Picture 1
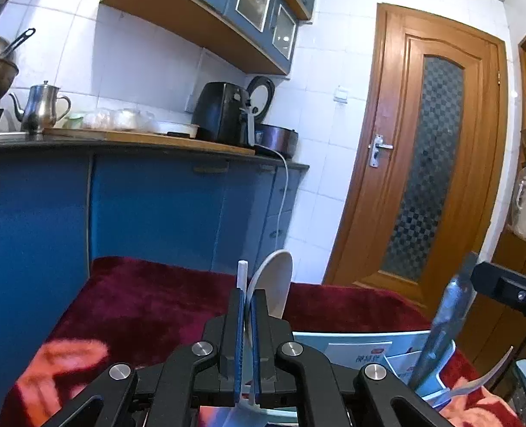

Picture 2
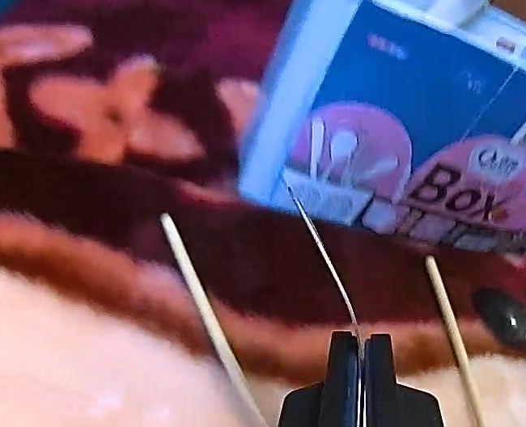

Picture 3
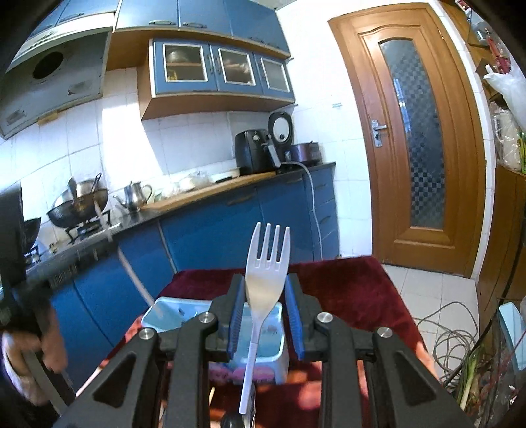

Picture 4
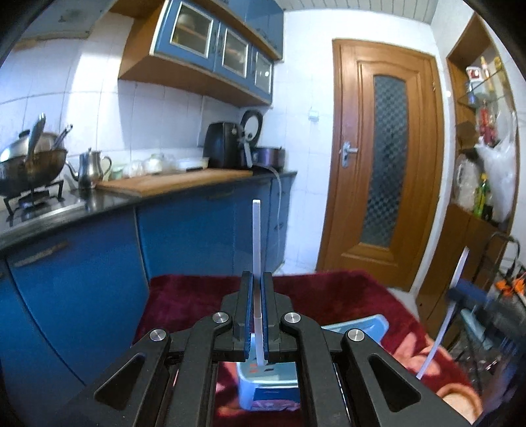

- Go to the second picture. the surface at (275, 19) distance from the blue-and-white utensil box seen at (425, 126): 24.8cm
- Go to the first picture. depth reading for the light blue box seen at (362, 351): 16.7cm
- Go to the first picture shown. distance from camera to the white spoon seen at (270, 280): 12.9cm
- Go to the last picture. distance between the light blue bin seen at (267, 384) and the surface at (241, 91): 136.3cm
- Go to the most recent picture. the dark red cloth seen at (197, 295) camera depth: 40.9cm
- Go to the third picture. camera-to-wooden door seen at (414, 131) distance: 87.0cm
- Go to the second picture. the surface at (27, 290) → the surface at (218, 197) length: 9.7cm
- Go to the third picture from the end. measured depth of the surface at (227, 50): 33.5cm
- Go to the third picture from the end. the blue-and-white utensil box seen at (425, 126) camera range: 19.4cm
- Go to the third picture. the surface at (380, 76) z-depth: 83.9cm
